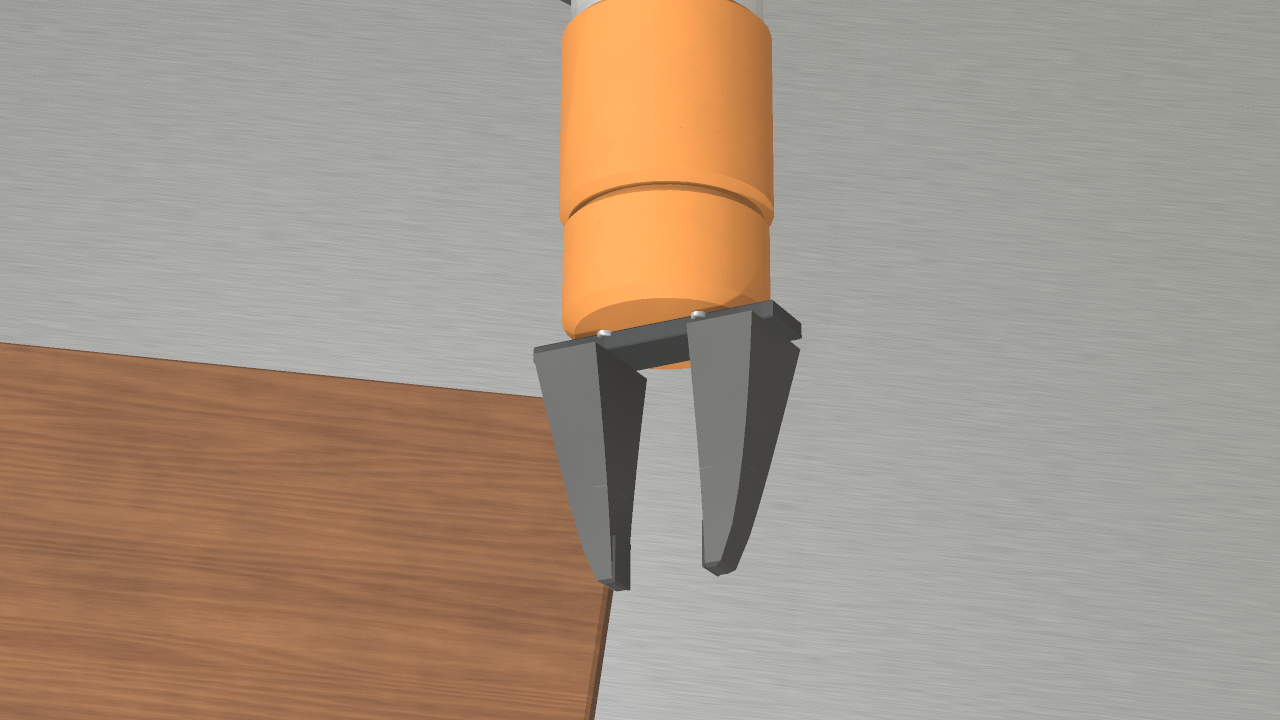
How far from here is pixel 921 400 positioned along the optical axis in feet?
6.945

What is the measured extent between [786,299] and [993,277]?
145 mm

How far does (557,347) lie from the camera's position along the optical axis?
1.019 meters

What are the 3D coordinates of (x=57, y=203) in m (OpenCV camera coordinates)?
(-0.412, -0.111, 2.213)

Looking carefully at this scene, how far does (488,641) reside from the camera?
1324mm

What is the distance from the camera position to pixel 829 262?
7.147 feet

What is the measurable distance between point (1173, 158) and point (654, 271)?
1298 mm

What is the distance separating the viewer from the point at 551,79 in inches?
89.25

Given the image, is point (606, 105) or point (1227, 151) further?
point (1227, 151)

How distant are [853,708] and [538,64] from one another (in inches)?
22.04

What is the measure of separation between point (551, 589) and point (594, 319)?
13.93 inches

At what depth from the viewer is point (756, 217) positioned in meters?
1.010

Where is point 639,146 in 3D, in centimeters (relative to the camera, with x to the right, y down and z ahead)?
(0.0, -6.8, 100.1)

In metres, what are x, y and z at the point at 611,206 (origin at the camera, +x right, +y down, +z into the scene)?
(-0.009, -0.049, 0.999)

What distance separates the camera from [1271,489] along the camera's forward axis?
6.813ft

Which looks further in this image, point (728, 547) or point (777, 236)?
point (777, 236)

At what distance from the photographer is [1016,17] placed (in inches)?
90.25

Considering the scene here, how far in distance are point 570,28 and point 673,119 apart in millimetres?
59

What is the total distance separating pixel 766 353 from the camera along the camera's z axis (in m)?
0.987

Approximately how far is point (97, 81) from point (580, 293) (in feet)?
4.396

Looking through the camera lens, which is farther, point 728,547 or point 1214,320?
point 1214,320
